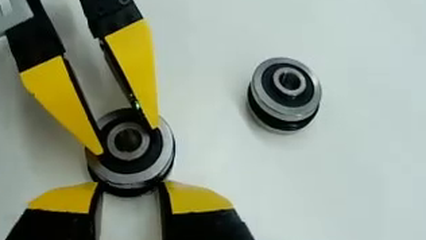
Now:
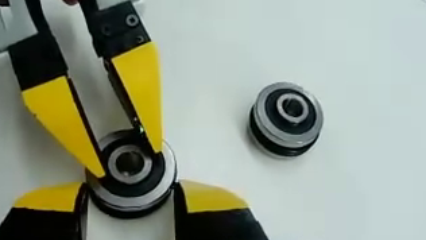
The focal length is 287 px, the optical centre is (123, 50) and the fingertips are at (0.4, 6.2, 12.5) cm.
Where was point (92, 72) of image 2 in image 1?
[90, 56]
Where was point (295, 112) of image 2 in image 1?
[293, 85]
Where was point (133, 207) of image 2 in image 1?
[131, 184]
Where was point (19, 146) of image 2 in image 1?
[23, 134]
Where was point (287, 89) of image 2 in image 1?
[284, 63]
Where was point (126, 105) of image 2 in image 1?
[122, 84]
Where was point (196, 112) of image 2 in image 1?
[193, 89]
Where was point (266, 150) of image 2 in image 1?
[265, 124]
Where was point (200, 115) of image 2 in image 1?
[197, 92]
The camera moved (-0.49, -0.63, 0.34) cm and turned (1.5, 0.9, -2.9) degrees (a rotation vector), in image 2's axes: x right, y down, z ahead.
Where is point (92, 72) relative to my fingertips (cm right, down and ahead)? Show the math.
Match in image 1: (90, 56)
Lens distortion: small
Without the rotation = (90, 56) rotated by (-1.5, -0.9, 2.9) degrees = (85, 62)
Shift in y = 62 - 72 = -10 px
Pixels from centre = 62 - 50 = 12 px
Depth = (focal length · move down - pixels from centre · move ahead) / shift = (287 · (-0.63) - 12 · 0.34) / (-10) = (-180.81 - 4.08) / (-10) = -184.89 / (-10) = 18.5 cm
Right of the camera = (x - centre x) · depth / focal length = (92 - 123) · 18.5 / 287 = -2.0 cm
Down from the camera = (y - centre y) · depth / focal length = (72 - 50) · 18.5 / 287 = 1.4 cm
Offset = (right, down, depth) - fingertips = (-2.0, 1.4, 18.5) - (0.4, 6.2, 12.5) = (-2.4, -4.8, 6.0) cm
Between the fingers? no
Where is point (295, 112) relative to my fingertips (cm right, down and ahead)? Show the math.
Match in image 1: (293, 85)
Lens distortion: too large to triangulate
Depth by eye ≈ 13.1 cm
Right of the camera ≈ 9.2 cm
Down from the camera ≈ 3.3 cm
Offset = (right, down, depth) - fingertips = (9.2, 3.3, 13.1) - (0.4, 6.2, 12.5) = (8.8, -2.9, 0.6) cm
Between the fingers? no
